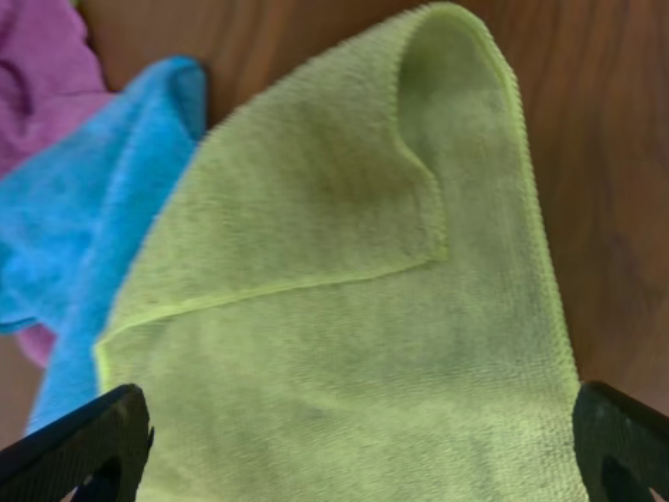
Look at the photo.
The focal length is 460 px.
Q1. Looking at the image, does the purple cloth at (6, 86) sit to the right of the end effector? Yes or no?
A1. No.

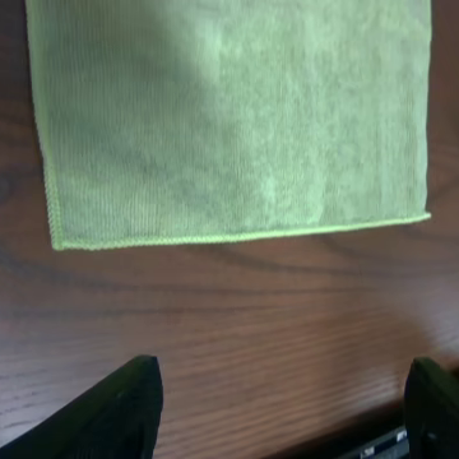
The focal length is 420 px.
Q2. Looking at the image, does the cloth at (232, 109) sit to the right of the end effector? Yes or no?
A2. No.

